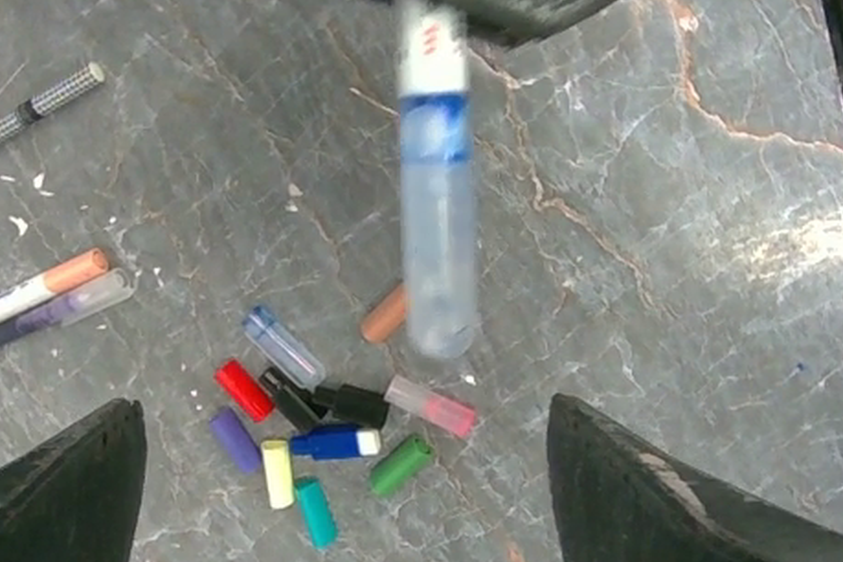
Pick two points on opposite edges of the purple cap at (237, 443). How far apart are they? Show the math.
Actual span: about 3.2 cm
Edges: (218, 413), (254, 471)
Span in pixels = sqrt((254 - 218)^2 + (471 - 413)^2) = 68 px
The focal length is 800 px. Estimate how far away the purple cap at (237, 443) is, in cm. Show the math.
Distance = focal length * actual span / span in pixels = 800 * 3.2 / 68 = 37.6 cm
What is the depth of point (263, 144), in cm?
34.2
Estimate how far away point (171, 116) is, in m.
0.35
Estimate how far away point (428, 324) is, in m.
0.13
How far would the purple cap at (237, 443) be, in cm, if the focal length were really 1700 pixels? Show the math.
Distance = focal length * actual span / span in pixels = 1700 * 3.2 / 68 = 80.0 cm
